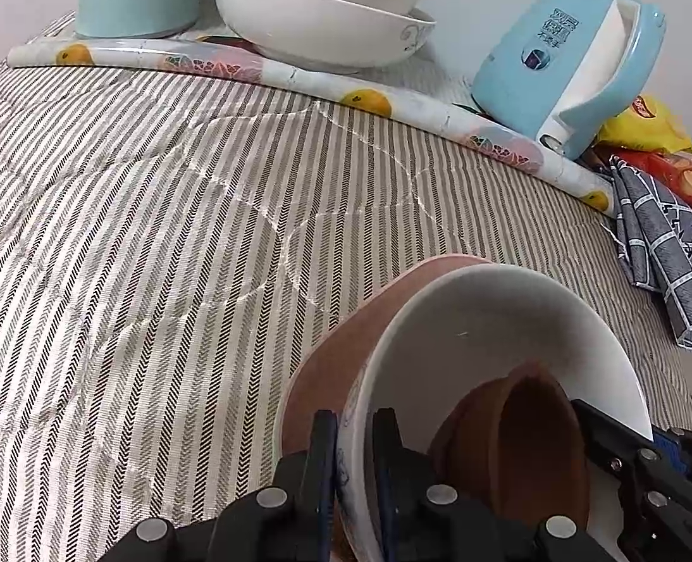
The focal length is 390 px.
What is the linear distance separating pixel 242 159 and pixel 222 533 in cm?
20.2

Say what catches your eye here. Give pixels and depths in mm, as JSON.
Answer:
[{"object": "small brown bowl", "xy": [524, 440], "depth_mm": 116}, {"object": "white bowl", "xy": [492, 326], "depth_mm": 134}, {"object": "blue kettle", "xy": [568, 60], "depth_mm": 270}, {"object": "checked cloth", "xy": [675, 262], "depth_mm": 257}, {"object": "pink plate", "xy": [334, 364], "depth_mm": 117}, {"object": "striped quilted cloth", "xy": [106, 237], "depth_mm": 164}]

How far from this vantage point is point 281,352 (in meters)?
0.162

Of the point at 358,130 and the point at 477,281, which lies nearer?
the point at 477,281

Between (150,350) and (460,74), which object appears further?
(460,74)

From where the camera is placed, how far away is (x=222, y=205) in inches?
7.69

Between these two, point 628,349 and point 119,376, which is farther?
point 628,349

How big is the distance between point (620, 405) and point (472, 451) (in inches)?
3.12

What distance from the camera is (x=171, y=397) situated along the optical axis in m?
0.136

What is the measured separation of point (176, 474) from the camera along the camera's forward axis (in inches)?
4.75

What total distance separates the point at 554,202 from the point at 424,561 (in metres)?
0.338

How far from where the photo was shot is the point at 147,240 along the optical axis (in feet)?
0.560

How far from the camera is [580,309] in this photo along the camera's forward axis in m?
0.123

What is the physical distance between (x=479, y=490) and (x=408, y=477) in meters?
0.020

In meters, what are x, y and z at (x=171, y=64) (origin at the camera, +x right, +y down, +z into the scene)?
(-0.131, -0.167, 0.239)

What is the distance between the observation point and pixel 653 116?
352mm

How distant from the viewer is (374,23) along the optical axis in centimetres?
22.7

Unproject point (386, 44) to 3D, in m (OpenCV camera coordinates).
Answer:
(0.029, -0.177, 0.250)
